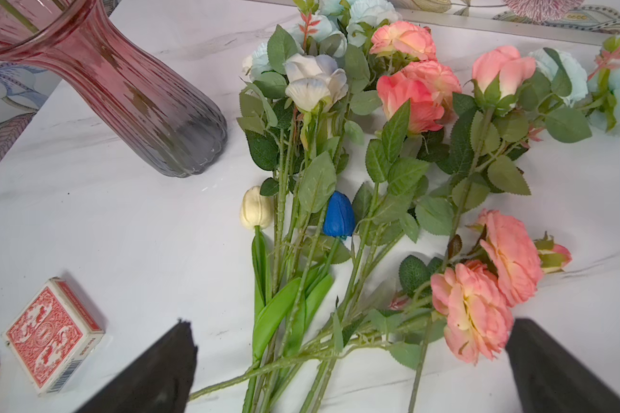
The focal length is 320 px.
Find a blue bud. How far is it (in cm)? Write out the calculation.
Position in the image: (339, 213)
Edge pixels: (337, 236), (345, 195)
Apparent span = √((345 − 337)² + (236 − 195)²) = 42 px
True span ≈ 4.0 cm
Distance = focal length × true span / apparent span = 320 × 4.0 / 42 = 30.5 cm
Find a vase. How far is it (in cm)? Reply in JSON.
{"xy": [162, 115], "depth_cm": 33.8}
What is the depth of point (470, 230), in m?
0.323
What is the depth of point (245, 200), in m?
0.345
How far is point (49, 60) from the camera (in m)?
0.240
